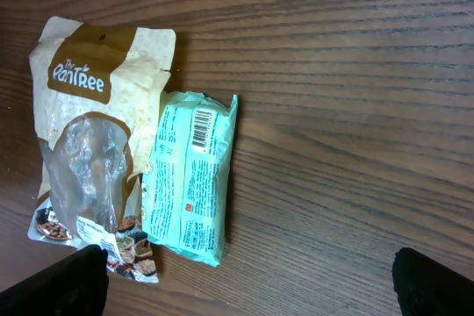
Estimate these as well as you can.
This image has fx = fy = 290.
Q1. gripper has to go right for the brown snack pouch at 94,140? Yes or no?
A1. no

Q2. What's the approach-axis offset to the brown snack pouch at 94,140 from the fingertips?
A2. 134 mm

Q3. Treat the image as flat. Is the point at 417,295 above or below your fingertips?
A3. below

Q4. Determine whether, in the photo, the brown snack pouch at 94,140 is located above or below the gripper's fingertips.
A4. above

